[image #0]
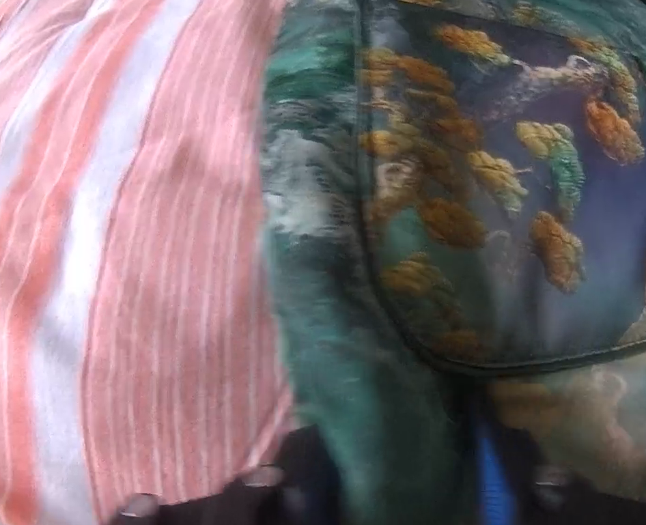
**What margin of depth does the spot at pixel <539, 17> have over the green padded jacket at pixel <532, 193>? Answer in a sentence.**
The distance from the camera to the spot at pixel <539, 17> exceeds that to the green padded jacket at pixel <532, 193> by 3.8 centimetres.

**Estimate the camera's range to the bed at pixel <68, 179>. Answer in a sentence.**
The camera sees the bed at pixel <68, 179> at a depth of 17.5 centimetres.

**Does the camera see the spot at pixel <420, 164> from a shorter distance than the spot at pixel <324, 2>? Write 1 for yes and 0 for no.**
1

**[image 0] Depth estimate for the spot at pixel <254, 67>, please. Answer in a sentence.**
The spot at pixel <254, 67> appears at a camera distance of 19.1 centimetres.

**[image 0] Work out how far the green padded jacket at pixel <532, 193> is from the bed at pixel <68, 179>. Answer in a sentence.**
The bed at pixel <68, 179> lies at a distance from the green padded jacket at pixel <532, 193> of about 19.9 centimetres.

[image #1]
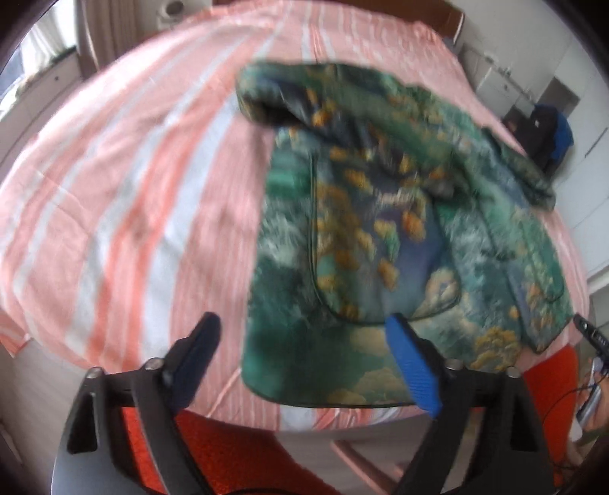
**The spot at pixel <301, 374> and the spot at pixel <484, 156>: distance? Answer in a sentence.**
The straight-line distance between the spot at pixel <301, 374> and the spot at pixel <484, 156> is 48.9 centimetres.

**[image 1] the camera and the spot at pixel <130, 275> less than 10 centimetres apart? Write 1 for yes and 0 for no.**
0

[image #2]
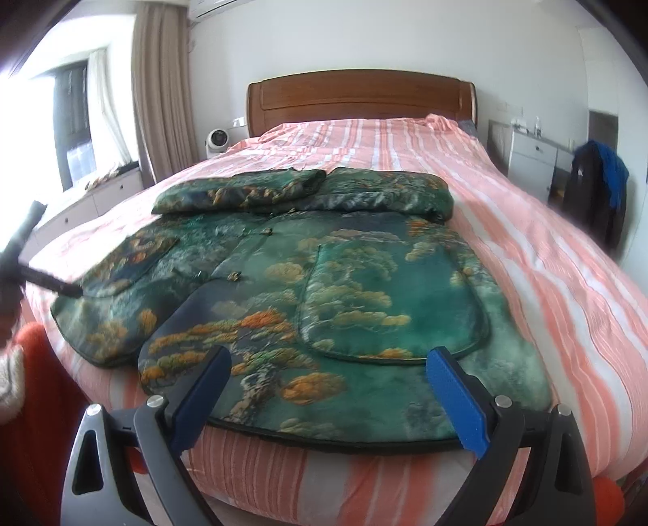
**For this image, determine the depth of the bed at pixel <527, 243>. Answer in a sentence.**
From where the picture was taken, the bed at pixel <527, 243> is about 33.7 centimetres away.

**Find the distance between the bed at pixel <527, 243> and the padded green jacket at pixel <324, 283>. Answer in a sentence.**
The distance of the bed at pixel <527, 243> from the padded green jacket at pixel <324, 283> is about 39.2 centimetres.

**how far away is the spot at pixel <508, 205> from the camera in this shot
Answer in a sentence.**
The distance from the camera to the spot at pixel <508, 205> is 47.6 centimetres.

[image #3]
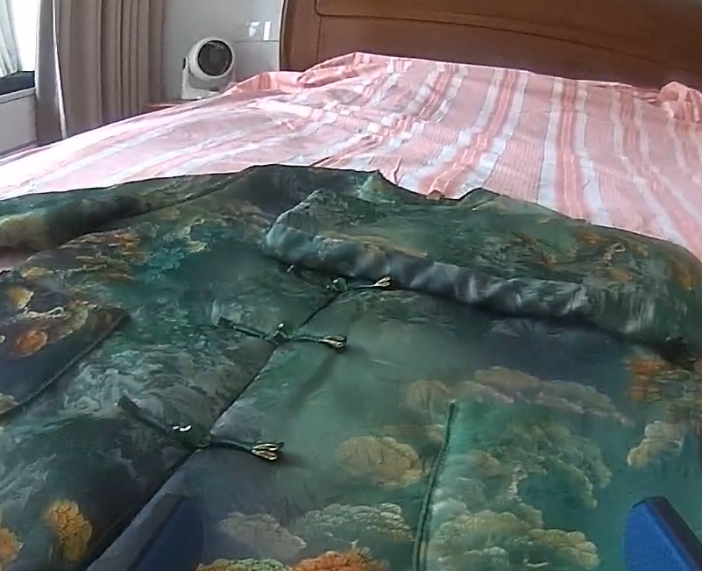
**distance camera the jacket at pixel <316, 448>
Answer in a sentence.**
From where the picture was taken, the jacket at pixel <316, 448> is about 23.3 centimetres away.

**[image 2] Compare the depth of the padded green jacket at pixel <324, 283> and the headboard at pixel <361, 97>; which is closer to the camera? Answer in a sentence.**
Of the two, the padded green jacket at pixel <324, 283> and the headboard at pixel <361, 97>, the one nearest the camera is the padded green jacket.

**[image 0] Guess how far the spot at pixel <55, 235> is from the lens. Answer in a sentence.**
The range from the camera to the spot at pixel <55, 235> is 16.3 centimetres.

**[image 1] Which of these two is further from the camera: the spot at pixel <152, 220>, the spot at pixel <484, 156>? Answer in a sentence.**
Of the spot at pixel <152, 220> and the spot at pixel <484, 156>, the more remote from the camera is the spot at pixel <484, 156>.

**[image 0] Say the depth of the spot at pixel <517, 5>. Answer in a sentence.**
The spot at pixel <517, 5> appears at a camera distance of 16.5 centimetres.

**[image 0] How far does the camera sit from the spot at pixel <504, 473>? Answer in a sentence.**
The estimated depth of the spot at pixel <504, 473> from the camera is 7.3 centimetres.

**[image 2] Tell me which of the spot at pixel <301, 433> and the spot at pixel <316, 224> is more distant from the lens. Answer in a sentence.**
Out of the spot at pixel <301, 433> and the spot at pixel <316, 224>, the one further from the camera is the spot at pixel <316, 224>.

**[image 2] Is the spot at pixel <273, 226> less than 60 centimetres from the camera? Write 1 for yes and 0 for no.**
1

